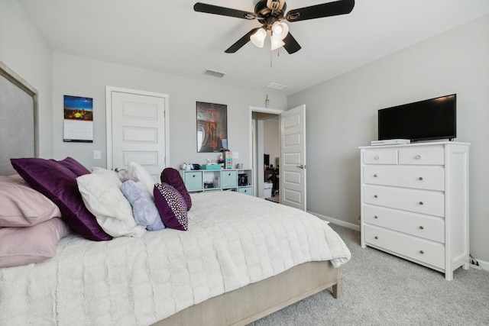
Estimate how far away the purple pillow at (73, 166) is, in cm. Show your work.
Opposite edges: (50, 159), (90, 172)
True span ~ 31.5 cm
Span in pixels = sqrt((90 - 50)**2 + (172 - 159)**2) = 42 px
Focal length ~ 210 px
Depth = focal length * true span / span in pixels = 210 * 31.5 / 42 = 157.5 cm
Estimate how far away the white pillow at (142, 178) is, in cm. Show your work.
Opposite edges: (128, 162), (153, 188)
True span ~ 26.8 cm
Span in pixels = sqrt((153 - 128)**2 + (188 - 162)**2) = 36 px
Depth = focal length * true span / span in pixels = 210 * 26.8 / 36 = 156.3 cm
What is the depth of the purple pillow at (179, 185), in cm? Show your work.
Opposite edges: (161, 172), (192, 205)
True span ~ 38.5 cm
Span in pixels = sqrt((192 - 161)**2 + (205 - 172)**2) = 45 px
Depth = focal length * true span / span in pixels = 210 * 38.5 / 45 = 179.7 cm
